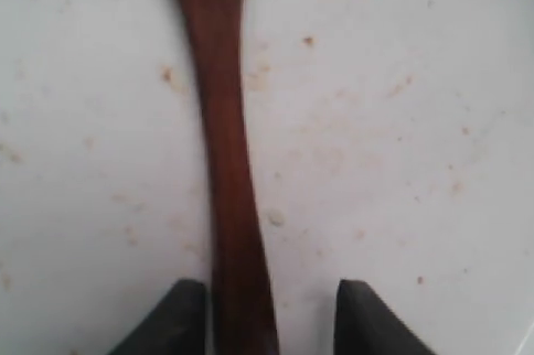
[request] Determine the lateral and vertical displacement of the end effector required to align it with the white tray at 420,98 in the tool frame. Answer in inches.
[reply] Move the gripper 1.4 inches right and 1.7 inches up.
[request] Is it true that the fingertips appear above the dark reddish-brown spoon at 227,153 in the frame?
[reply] Nope.
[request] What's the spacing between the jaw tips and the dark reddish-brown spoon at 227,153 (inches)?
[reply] roughly 1.5 inches
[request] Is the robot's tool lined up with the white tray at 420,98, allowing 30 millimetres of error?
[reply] nope
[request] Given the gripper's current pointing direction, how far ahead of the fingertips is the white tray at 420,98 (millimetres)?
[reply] Around 27 millimetres forward.
